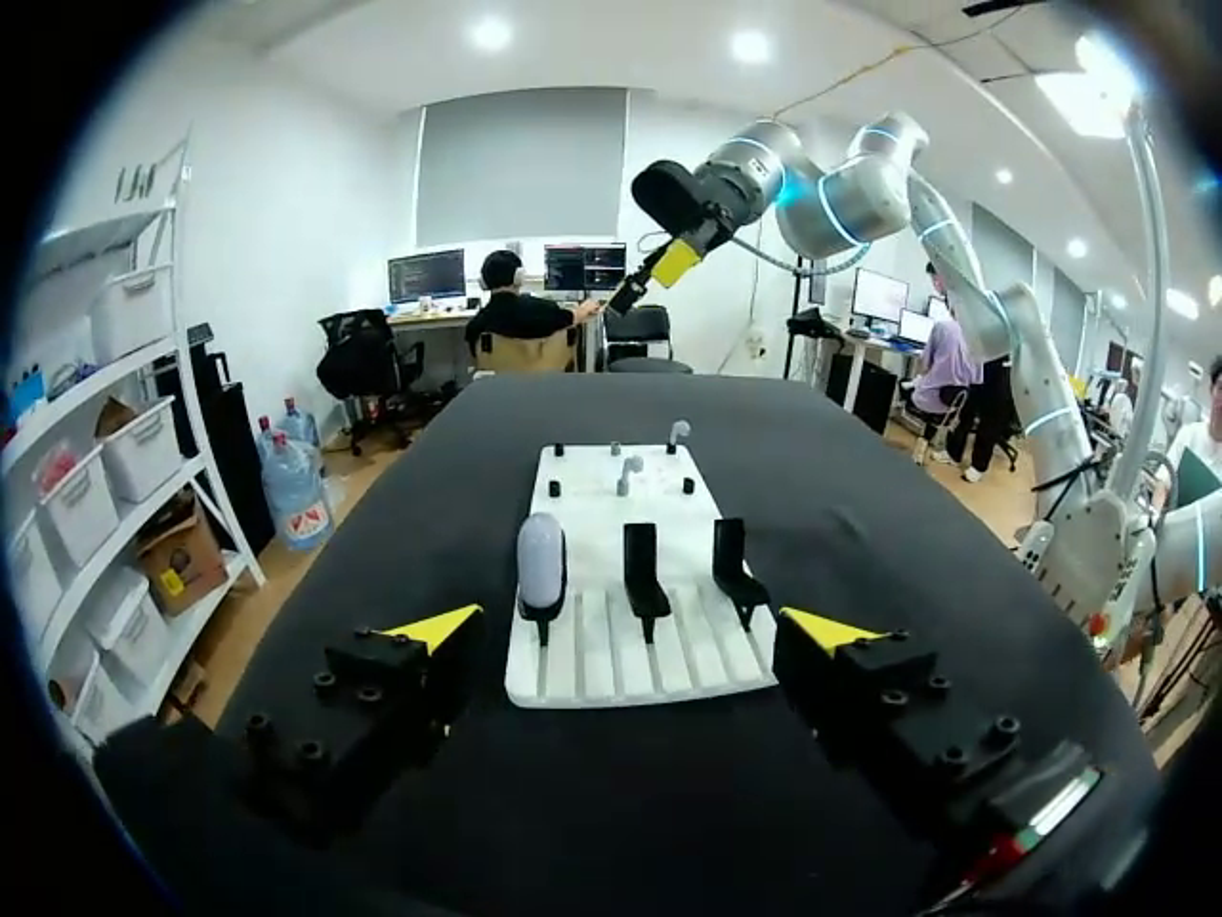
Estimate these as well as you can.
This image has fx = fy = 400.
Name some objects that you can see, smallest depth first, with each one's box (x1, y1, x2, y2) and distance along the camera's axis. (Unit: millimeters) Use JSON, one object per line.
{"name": "white slotted board", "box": [504, 445, 775, 709], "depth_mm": 204}
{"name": "gray oval object", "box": [517, 514, 565, 609], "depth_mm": 215}
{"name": "large water bottle", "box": [262, 430, 334, 550], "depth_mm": 1146}
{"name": "wooden chair", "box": [475, 329, 577, 373], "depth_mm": 1650}
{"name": "black office chair", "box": [317, 309, 424, 457], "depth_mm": 1698}
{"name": "black office chair", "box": [603, 304, 693, 374], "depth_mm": 1705}
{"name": "computer monitor", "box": [388, 248, 466, 304], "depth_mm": 2264}
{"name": "computer monitor", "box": [899, 309, 936, 346], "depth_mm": 2330}
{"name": "computer monitor", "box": [852, 269, 909, 323], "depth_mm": 2361}
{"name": "computer monitor", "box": [544, 246, 586, 292], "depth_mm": 2458}

